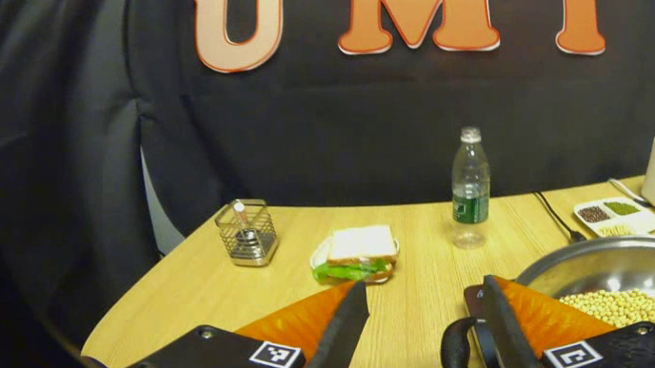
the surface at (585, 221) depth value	37.7 centimeters
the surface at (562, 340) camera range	6.3 centimeters
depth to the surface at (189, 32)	70.7 centimeters
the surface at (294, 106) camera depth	71.6 centimeters
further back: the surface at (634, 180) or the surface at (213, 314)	The surface at (634, 180)
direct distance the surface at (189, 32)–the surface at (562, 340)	95.7 centimeters
